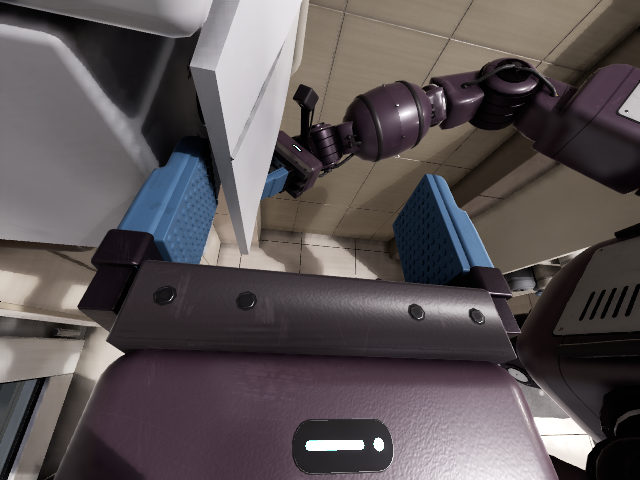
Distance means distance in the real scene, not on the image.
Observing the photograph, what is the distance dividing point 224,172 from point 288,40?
0.330 ft

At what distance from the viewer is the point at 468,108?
0.473 metres

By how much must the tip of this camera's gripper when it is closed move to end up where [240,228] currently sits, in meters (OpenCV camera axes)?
(-0.045, 0.018, 0.026)

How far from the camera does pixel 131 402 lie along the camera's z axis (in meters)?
0.046

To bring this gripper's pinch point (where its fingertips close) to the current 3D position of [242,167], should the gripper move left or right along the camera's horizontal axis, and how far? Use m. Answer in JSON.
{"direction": "left", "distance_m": 0.032}

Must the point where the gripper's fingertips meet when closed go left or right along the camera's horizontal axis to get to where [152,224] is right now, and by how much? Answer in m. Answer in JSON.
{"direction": "left", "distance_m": 0.047}

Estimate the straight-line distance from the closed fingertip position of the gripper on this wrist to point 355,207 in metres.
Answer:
1.257

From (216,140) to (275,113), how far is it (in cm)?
8.9

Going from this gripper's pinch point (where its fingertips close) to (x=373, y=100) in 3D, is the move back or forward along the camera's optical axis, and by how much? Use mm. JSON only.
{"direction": "forward", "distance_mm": 313}

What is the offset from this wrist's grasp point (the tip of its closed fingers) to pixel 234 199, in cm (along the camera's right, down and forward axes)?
(-3.8, 0.6, -0.4)

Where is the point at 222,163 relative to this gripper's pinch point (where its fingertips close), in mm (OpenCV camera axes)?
(-35, -4, -29)

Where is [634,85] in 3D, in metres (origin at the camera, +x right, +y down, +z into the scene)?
(0.484, -0.238, 0.406)

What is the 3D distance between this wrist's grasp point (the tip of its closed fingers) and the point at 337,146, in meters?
0.376

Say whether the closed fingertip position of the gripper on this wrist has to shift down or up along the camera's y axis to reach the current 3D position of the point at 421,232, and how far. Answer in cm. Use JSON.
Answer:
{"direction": "down", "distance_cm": 2.2}

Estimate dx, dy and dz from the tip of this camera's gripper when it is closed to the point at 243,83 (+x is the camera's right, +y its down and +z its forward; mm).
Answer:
(-24, -29, -38)

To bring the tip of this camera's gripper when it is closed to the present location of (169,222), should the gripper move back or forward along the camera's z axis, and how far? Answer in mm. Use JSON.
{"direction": "back", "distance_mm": 50}

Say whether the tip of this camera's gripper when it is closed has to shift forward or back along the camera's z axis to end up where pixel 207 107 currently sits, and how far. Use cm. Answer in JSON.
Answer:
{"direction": "back", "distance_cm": 5.2}

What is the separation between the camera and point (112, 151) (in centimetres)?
9.0

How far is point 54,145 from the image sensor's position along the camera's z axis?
88 mm

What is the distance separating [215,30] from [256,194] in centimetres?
10.1
